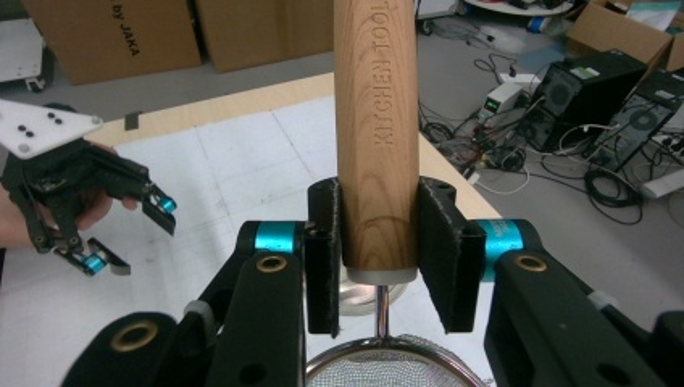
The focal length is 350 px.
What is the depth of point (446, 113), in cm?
170.0
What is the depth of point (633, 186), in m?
1.371
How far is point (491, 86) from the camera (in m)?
1.877
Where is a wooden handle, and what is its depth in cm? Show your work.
Location: (376, 84)
Edge pixels: (337, 142), (417, 142)
Apparent size = 417 - 337 = 80 px
Actual size ≈ 2.4 cm
Distance = focal length * actual size / apparent size = 350 * 2.4 / 80 = 10.5 cm
